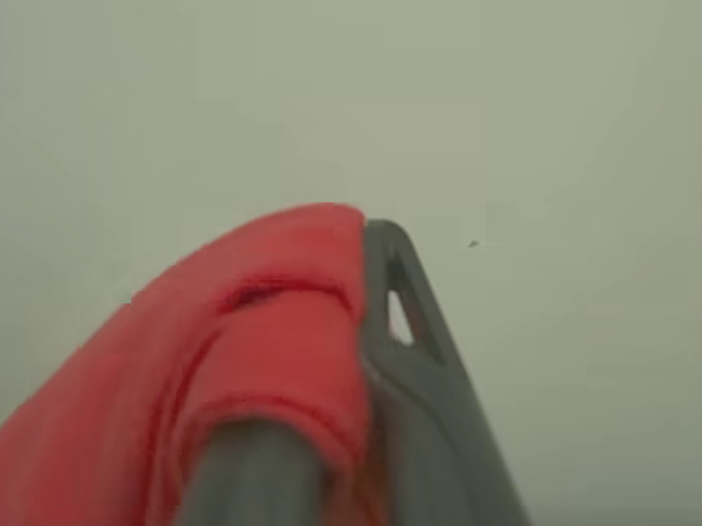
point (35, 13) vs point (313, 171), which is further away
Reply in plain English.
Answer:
I think point (313, 171).
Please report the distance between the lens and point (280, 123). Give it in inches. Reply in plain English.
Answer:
Estimated at 15.9 inches.
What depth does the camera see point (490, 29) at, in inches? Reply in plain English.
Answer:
15.6 inches, roughly.
